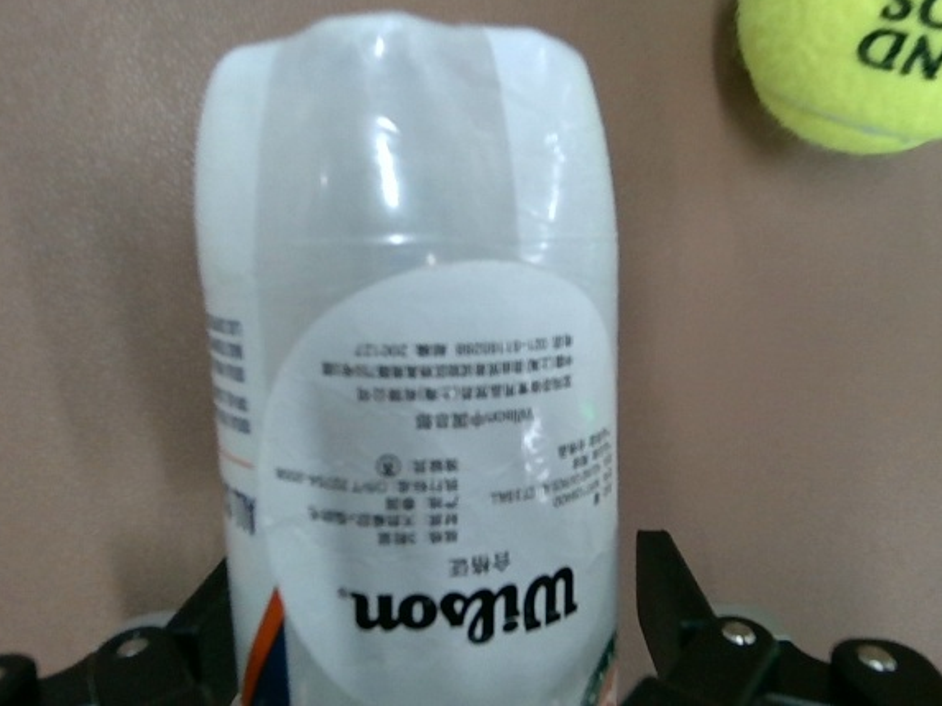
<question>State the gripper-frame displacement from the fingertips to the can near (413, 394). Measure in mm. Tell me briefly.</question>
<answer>It's 2 millimeters left, 56 millimeters up and 66 millimeters back.</answer>
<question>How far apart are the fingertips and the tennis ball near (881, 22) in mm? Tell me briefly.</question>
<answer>It measures 152 millimeters.</answer>
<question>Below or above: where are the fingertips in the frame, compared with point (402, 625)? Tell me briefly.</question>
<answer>In the frame, the fingertips are above point (402, 625).</answer>
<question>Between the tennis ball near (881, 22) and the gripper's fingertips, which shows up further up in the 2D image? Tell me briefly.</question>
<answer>The tennis ball near (881, 22) is further up in the 2D image.</answer>
